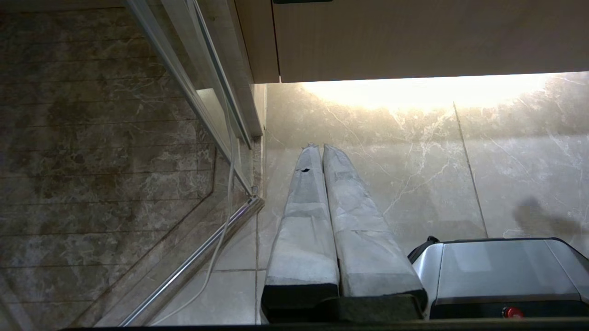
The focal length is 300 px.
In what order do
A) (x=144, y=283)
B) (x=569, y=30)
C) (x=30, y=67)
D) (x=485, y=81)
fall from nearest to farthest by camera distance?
(x=569, y=30) → (x=144, y=283) → (x=485, y=81) → (x=30, y=67)

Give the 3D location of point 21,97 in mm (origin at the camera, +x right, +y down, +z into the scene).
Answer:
(-802, -223, 895)

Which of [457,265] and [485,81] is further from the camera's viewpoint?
[485,81]

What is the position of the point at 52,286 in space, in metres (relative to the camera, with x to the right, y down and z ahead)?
(-0.547, 0.264, 0.691)

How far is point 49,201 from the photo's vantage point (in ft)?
2.50

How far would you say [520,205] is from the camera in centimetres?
76.4

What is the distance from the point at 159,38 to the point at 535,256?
24.74 inches

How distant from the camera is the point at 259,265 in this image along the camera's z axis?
720mm

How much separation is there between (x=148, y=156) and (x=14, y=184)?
1.141 feet

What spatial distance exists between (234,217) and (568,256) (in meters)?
0.65

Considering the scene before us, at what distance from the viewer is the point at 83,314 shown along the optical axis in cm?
66.6

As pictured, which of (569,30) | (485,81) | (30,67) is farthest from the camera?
(30,67)

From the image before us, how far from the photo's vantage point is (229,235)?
73.6 centimetres

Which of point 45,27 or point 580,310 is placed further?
point 45,27

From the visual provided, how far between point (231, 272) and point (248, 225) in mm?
120

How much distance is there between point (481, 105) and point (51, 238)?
3.974 feet

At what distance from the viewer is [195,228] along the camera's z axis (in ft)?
2.40

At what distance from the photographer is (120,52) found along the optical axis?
940 mm

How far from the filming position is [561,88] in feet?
2.91

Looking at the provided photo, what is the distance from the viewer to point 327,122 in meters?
0.87

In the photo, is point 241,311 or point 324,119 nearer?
point 241,311

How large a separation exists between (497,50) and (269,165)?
576 mm

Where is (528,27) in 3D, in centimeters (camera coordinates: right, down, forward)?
(43.7, -26.4, 53.6)
